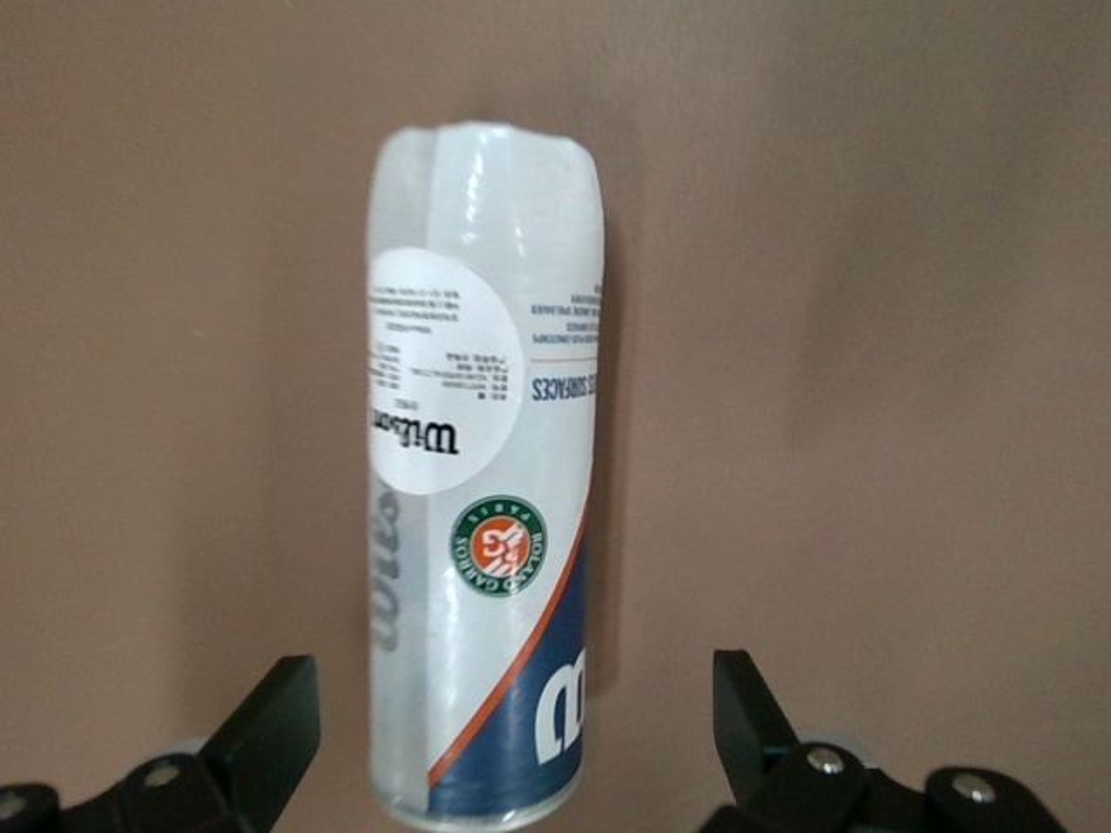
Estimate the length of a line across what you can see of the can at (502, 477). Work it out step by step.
Physical span: about 6.4 cm
Edges: (372, 477), (589, 477)
Span in the image = 589 - 372 = 217 px
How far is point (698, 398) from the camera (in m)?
0.241
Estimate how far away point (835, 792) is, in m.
0.097
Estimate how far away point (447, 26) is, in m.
0.242
